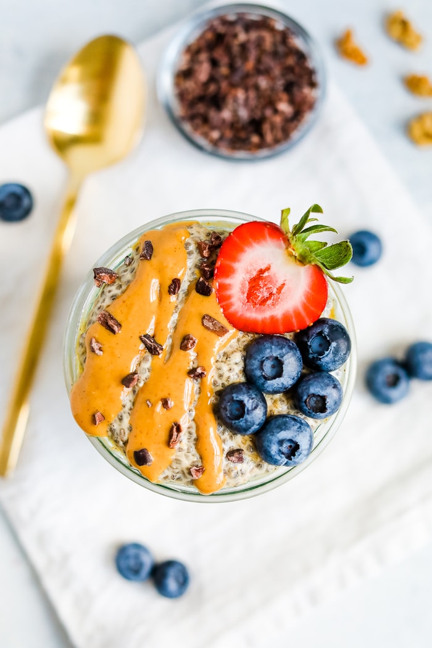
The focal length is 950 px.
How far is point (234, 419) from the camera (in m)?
0.244
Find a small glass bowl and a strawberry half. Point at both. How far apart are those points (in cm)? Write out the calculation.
Small glass bowl: pixel (113, 450), depth ≈ 27.5 cm
Strawberry half: pixel (275, 274), depth ≈ 25.3 cm
Offset in the image plane ≈ 6.7 cm
Depth offset = 27.5 − 25.3 = 2.2 cm
Total distance = √(offset in the image plane² + depth offset²) = √(6.7² + 2.2²) = 7.1 cm
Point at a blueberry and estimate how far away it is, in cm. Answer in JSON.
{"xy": [284, 440], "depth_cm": 24.8}
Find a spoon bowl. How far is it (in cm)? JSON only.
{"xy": [96, 105], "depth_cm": 32.2}
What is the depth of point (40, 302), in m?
0.311
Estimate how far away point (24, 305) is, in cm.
31.9
